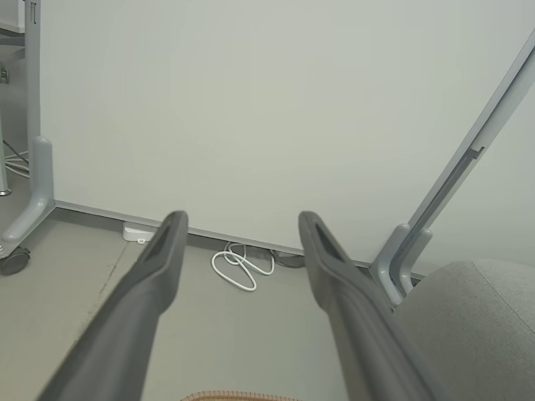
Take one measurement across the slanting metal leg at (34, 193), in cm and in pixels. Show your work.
True size ≈ 23.8 cm
Edges: (12, 251), (51, 150)
Apparent size = sqrt((51 - 12)^2 + (251 - 150)^2) = 108 px
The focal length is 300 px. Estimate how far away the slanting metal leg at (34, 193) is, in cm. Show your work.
Depth = focal length * true size / apparent size = 300 * 23.8 / 108 = 66.1 cm
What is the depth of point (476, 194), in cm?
80.5
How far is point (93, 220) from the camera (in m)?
0.83
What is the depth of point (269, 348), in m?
0.66
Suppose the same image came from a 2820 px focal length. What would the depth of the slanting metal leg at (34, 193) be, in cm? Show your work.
Depth = focal length * true size / apparent size = 2820 * 23.8 / 108 = 621.4 cm
